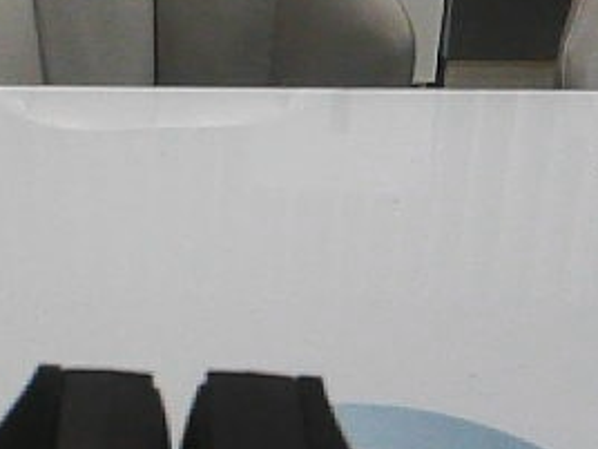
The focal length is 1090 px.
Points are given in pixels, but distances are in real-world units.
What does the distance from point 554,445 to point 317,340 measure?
11.9 centimetres

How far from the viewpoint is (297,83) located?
1126 millimetres

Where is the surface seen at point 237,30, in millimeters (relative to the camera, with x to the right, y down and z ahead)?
(-64, -202, 1136)

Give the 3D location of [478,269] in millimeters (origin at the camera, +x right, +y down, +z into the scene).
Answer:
(95, 24, 601)

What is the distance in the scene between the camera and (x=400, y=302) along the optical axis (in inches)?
22.11

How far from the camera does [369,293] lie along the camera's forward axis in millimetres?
571

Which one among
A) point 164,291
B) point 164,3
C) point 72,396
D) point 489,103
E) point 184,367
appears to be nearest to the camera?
point 72,396

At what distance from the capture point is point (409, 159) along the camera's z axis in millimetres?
757

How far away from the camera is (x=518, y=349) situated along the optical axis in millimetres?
525

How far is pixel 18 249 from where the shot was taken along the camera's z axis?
60.0 cm

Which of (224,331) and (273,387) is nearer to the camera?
(273,387)

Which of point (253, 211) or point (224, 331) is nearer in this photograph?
point (224, 331)

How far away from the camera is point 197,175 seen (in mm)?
713

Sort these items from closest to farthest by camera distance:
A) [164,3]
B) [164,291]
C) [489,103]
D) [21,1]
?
1. [164,291]
2. [489,103]
3. [21,1]
4. [164,3]

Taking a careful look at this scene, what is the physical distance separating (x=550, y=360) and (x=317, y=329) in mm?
106

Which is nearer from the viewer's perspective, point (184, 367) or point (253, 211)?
point (184, 367)

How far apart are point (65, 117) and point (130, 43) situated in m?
0.344

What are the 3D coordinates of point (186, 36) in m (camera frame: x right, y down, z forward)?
(-0.119, -0.198, 1.147)

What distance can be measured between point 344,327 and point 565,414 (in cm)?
11.0

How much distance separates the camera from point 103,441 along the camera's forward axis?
3.91 inches

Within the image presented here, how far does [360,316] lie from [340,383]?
2.55 inches

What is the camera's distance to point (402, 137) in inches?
31.32

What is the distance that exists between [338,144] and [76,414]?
68.4 cm
